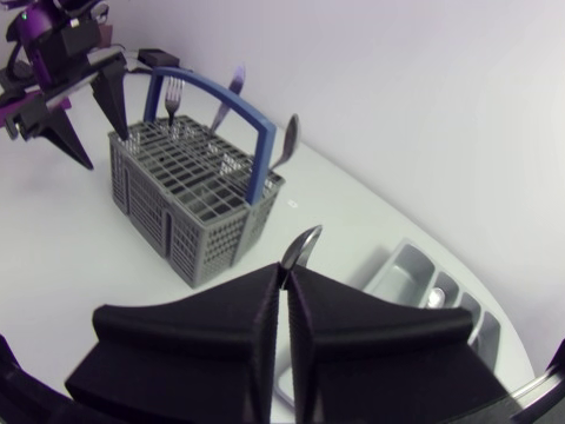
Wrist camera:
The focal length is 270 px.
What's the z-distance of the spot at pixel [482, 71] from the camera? 41.5 centimeters
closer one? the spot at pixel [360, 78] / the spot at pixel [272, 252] the spot at pixel [272, 252]
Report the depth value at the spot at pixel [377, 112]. 62.1 centimeters
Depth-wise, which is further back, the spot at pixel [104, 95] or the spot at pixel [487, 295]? the spot at pixel [487, 295]
